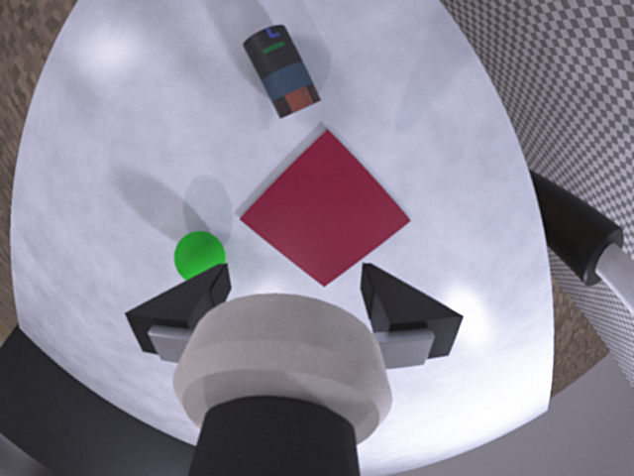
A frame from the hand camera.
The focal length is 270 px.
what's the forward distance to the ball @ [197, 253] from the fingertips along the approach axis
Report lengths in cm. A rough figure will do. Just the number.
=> 3
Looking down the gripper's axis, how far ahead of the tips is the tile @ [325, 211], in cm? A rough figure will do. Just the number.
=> 5
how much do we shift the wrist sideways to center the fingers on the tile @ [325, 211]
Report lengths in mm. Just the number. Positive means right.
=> +19
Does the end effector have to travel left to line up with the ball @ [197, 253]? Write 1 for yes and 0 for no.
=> 1
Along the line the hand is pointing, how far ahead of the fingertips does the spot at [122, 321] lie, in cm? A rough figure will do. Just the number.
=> 8
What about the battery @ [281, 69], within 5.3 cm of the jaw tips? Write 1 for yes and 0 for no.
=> 0
